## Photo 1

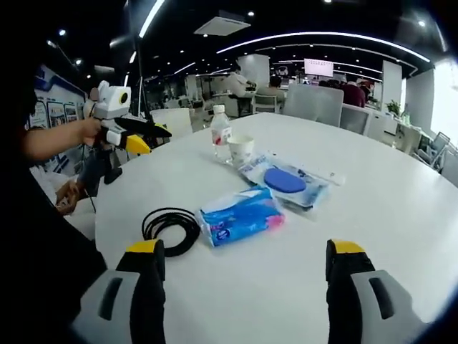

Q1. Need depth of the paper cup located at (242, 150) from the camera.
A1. The distance from the camera to the paper cup located at (242, 150) is 16.1 inches.

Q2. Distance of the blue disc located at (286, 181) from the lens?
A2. The distance between the camera and the blue disc located at (286, 181) comes out to 14.0 inches.

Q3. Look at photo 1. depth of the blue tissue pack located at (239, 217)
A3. From where the picture was taken, the blue tissue pack located at (239, 217) is about 10.2 inches away.

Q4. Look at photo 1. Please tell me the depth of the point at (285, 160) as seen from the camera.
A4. The distance between the lens and the point at (285, 160) is 18.4 inches.

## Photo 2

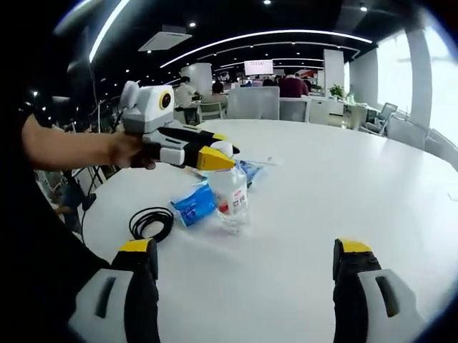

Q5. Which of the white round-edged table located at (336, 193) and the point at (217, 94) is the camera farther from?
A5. Between the white round-edged table located at (336, 193) and the point at (217, 94), the more distant from the lens is the point at (217, 94).

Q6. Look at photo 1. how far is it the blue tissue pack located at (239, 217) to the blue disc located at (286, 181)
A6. The blue tissue pack located at (239, 217) and the blue disc located at (286, 181) are 6.2 inches apart.

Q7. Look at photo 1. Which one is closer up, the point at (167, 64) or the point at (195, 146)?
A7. Depth-wise, of the point at (167, 64) and the point at (195, 146), the nearer is the point at (195, 146).

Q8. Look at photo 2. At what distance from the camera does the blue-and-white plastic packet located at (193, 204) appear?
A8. The distance between the camera and the blue-and-white plastic packet located at (193, 204) comes out to 13.1 inches.

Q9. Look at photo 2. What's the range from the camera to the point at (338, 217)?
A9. The camera sees the point at (338, 217) at a depth of 11.3 inches.

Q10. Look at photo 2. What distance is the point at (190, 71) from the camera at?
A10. The camera sees the point at (190, 71) at a depth of 173.5 inches.

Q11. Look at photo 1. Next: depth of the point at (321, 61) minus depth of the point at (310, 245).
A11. With the point at (310, 245) set to zero depth, the point at (321, 61) sits at 73.2 inches.

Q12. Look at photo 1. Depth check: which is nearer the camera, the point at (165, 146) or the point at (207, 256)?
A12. Comparing the point at (165, 146) and the point at (207, 256), the smaller distance from the camera belongs to the point at (207, 256).

